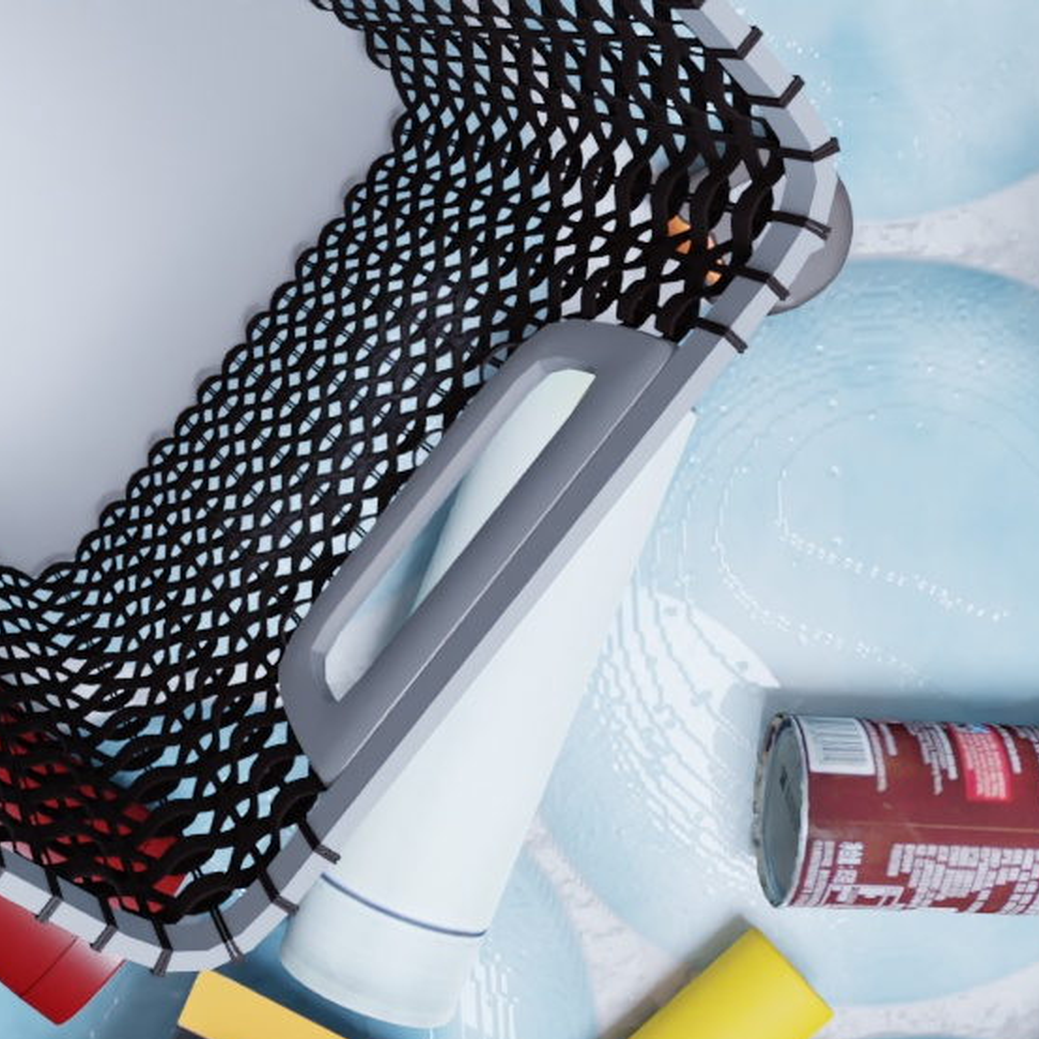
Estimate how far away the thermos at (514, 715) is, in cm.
58.6
